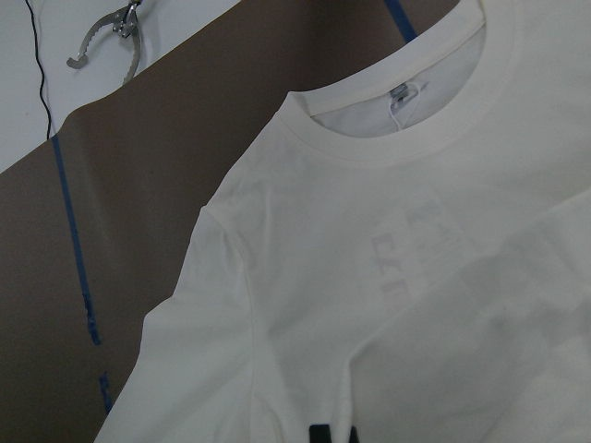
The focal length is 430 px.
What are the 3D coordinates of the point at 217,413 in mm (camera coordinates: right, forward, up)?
(-68, 365, -165)

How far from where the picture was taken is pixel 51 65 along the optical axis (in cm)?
70.4

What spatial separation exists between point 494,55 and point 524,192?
0.350ft

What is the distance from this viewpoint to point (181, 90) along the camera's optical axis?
1.441ft

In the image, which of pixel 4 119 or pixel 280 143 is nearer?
pixel 280 143

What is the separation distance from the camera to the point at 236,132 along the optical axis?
40.4 centimetres

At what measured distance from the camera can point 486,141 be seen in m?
0.312

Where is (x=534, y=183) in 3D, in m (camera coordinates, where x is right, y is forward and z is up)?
(0.164, 0.294, 0.025)

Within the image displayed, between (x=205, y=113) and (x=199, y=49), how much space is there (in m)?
0.071

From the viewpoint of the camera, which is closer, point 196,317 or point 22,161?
point 196,317

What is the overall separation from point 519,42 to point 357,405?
0.279 meters

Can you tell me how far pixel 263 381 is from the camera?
1.156 ft

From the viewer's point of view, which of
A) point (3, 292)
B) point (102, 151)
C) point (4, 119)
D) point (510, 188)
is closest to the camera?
point (510, 188)

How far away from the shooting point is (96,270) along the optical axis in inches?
17.68

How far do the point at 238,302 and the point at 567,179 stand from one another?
268mm

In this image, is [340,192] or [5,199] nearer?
[340,192]

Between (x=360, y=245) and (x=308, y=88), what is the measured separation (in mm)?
150

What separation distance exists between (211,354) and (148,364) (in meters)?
0.072

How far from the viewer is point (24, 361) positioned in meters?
0.472

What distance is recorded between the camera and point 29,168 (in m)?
0.520

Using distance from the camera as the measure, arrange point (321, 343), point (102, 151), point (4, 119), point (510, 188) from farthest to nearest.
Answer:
point (4, 119) → point (102, 151) → point (321, 343) → point (510, 188)

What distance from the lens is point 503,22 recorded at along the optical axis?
12.56 inches

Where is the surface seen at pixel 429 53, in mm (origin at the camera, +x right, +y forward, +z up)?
(106, 339, 133)
